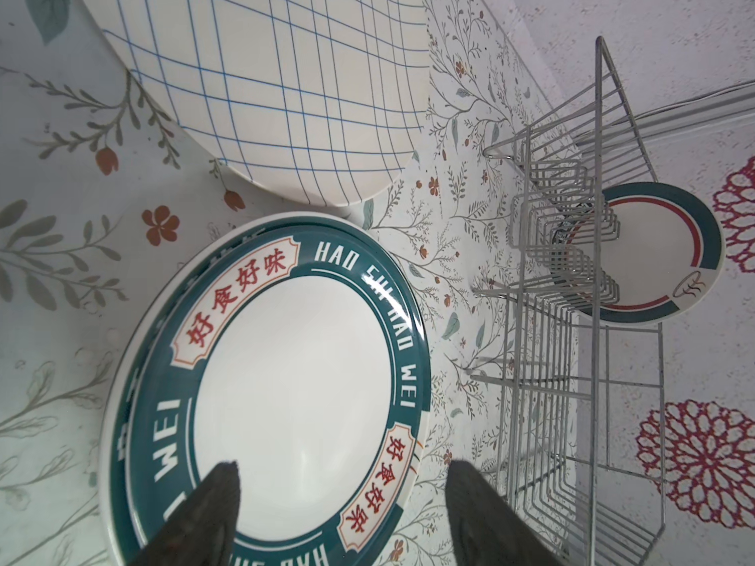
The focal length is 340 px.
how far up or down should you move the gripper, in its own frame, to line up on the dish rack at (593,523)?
Go 15.7 centimeters down.

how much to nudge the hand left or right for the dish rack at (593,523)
It comes to 17.3 centimeters to the right.

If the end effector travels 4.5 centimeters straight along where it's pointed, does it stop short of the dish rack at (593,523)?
Yes.

